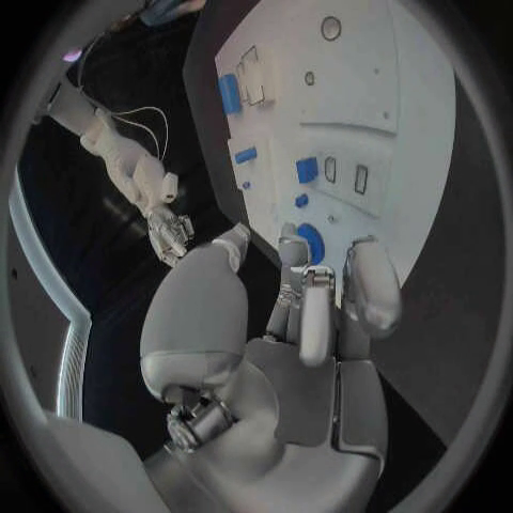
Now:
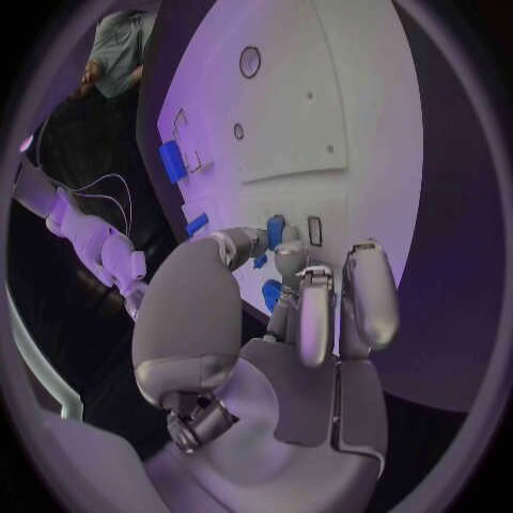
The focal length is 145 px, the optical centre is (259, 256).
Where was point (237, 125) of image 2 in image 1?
[310, 73]
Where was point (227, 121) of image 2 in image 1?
[300, 67]
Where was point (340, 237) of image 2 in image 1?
[381, 190]
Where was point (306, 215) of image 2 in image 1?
[356, 163]
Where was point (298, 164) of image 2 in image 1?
[358, 118]
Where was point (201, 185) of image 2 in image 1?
[256, 120]
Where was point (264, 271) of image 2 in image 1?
[303, 213]
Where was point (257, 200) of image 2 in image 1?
[313, 141]
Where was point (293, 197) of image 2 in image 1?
[347, 145]
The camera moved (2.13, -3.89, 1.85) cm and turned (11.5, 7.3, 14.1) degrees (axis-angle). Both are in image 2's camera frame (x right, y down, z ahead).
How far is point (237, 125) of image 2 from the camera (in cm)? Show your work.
Same point in image 1: (310, 73)
Lens distortion: too large to triangulate
Estimated depth ≈ 11.3 cm
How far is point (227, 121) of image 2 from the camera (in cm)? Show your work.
Same point in image 1: (300, 67)
Lens distortion: too large to triangulate
Estimated depth ≈ 11.8 cm
